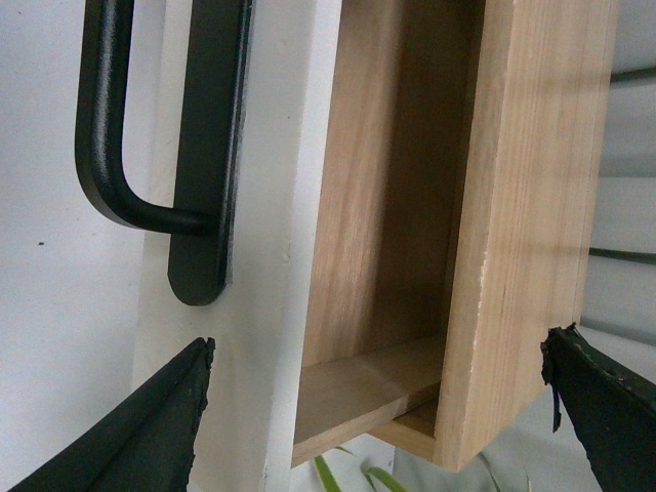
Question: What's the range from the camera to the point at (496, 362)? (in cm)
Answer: 17.6 cm

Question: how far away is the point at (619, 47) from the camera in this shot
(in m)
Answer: 0.366 m

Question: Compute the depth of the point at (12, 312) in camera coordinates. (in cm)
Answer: 21.9 cm

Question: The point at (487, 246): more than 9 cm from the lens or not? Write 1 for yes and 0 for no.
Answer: 1

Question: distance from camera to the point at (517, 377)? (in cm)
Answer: 20.6 cm

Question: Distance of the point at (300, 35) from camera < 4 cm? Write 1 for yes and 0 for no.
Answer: 0

